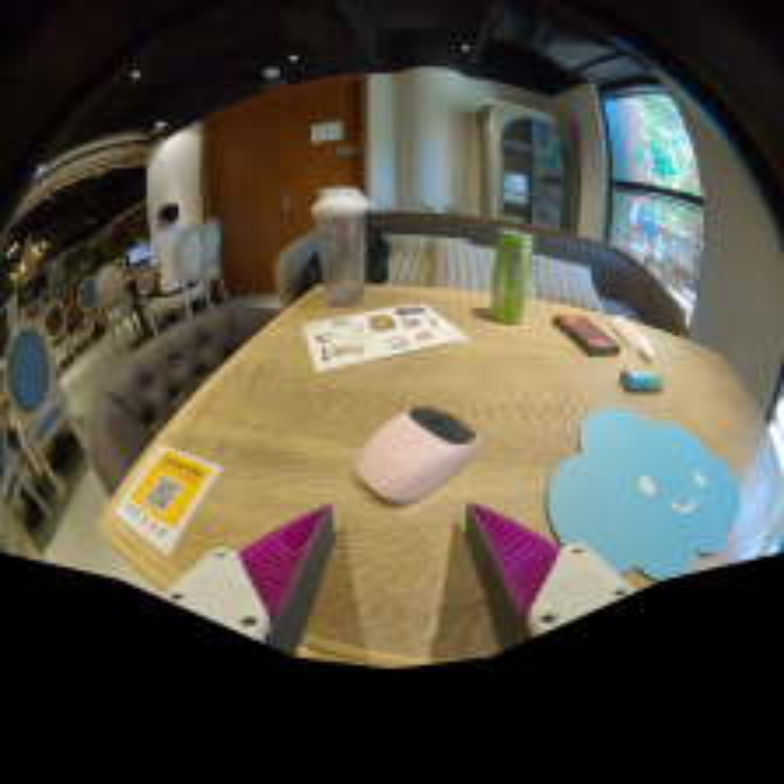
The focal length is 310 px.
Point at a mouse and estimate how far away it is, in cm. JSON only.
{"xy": [418, 449], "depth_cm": 22.1}
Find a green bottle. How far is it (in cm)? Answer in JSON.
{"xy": [516, 250], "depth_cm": 40.2}
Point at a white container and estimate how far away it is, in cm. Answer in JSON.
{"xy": [337, 215], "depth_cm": 43.1}
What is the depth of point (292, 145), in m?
2.254
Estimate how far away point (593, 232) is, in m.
1.820
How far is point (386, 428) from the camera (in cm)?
24.1
